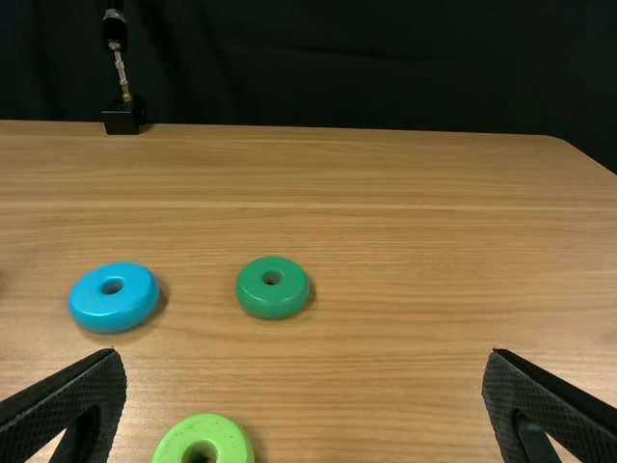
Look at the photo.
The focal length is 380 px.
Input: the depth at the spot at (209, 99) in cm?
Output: about 67.9 centimetres
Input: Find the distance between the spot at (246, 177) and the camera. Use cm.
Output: about 46.4 centimetres
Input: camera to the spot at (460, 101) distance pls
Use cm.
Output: about 66.4 centimetres
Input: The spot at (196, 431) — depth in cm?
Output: about 19.8 centimetres
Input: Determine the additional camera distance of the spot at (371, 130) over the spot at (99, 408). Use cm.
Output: about 52.0 centimetres
